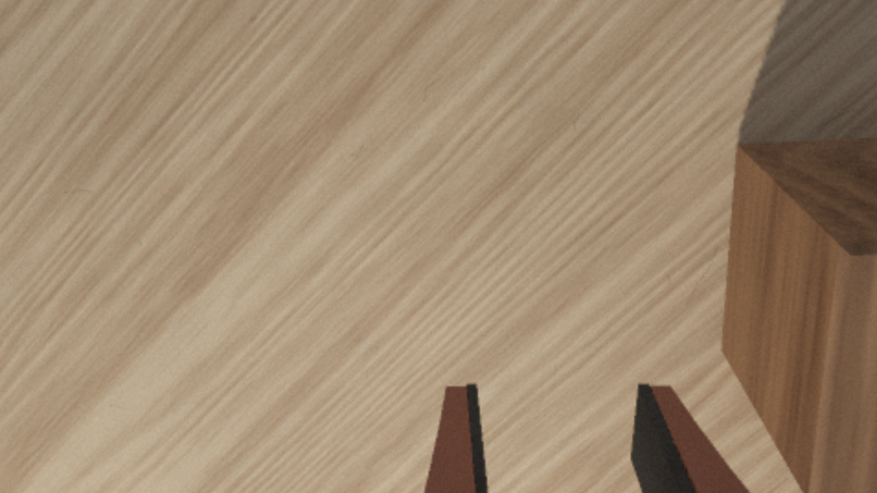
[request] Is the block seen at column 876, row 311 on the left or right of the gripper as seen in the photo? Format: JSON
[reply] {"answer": "right"}
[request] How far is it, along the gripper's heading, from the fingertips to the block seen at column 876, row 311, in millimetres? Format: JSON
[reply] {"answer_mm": 19}
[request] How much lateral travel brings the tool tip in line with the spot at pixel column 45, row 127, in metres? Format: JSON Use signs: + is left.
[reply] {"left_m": 0.101}
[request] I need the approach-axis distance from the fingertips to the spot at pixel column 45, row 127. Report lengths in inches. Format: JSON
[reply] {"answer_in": 2.9}
